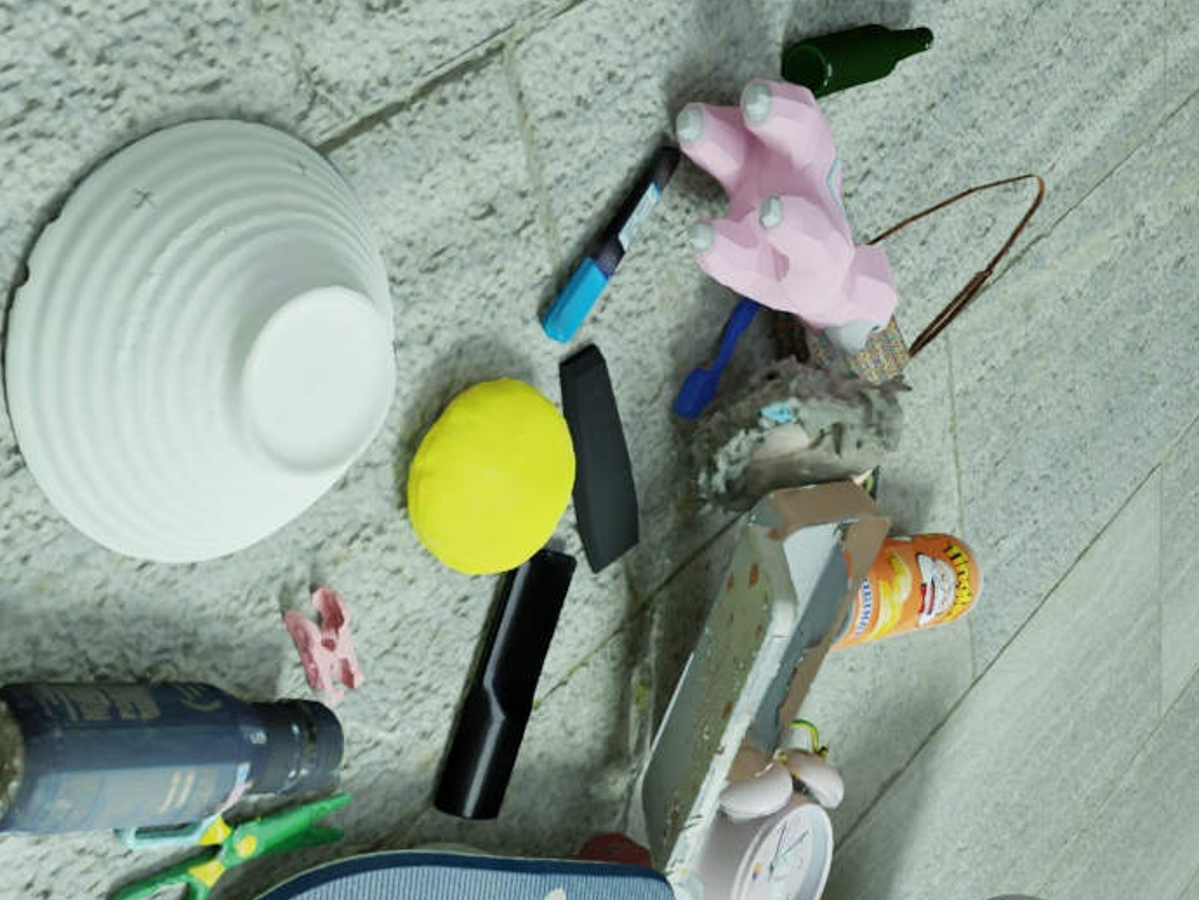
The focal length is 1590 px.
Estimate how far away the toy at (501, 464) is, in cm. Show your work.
Edges: (490, 380), (490, 574)
Actual span across the line of sight ≈ 9.1 cm
Span in pixels = 574 − 380 = 194 px
Depth = focal length × actual span ÷ span in pixels = 1590 × 9.1 ÷ 194 = 74.6 cm
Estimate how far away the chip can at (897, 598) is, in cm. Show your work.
Edges: (844, 621), (980, 588)
Actual span across the line of sight ≈ 8.9 cm
Span in pixels = √((980 − 844)² + (621 − 588)²) = 140 px
Depth = focal length × actual span ÷ span in pixels = 1590 × 8.9 ÷ 140 = 101.1 cm
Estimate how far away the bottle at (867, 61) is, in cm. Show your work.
Edges: (780, 76), (934, 37)
Actual span across the line of sight ≈ 8.9 cm
Span in pixels = √((934 − 780)² + (76 − 37)²) = 159 px
Depth = focal length × actual span ÷ span in pixels = 1590 × 8.9 ÷ 159 = 89.0 cm
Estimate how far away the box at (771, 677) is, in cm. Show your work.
Edges: (848, 481), (657, 871)
Actual span across the line of sight ≈ 23.4 cm
Span in pixels = √((848 − 657)² + (871 − 481)²) = 434 px
Depth = focal length × actual span ÷ span in pixels = 1590 × 23.4 ÷ 434 = 85.7 cm
